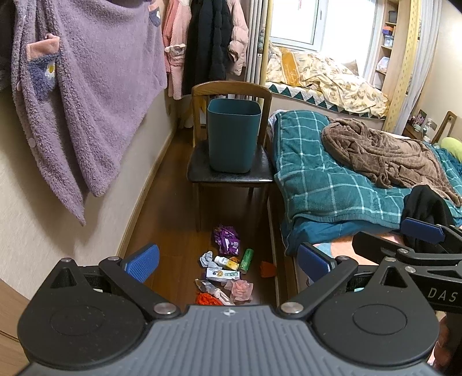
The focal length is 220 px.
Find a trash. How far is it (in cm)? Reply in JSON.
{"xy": [228, 266], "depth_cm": 108.4}
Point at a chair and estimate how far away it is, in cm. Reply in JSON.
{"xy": [231, 179], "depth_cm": 98.7}
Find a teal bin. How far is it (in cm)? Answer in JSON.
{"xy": [233, 134], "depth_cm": 84.6}
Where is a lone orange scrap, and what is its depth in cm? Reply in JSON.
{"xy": [268, 269], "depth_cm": 113.2}
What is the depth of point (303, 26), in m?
1.969
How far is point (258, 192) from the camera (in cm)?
156.9
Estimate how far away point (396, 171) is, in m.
0.873
